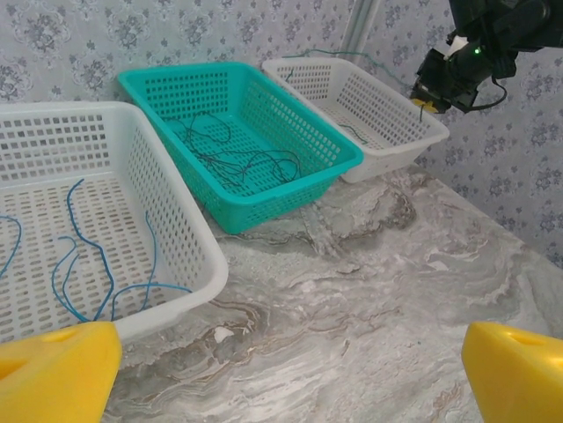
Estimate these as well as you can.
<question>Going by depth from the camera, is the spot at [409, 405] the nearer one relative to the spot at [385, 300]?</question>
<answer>Yes.</answer>
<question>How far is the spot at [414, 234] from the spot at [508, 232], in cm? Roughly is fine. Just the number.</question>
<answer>23</answer>
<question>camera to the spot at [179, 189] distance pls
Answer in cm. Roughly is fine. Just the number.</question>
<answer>39</answer>
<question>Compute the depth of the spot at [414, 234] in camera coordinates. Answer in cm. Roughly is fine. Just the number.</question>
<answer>60</answer>
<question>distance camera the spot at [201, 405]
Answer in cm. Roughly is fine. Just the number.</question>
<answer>33</answer>
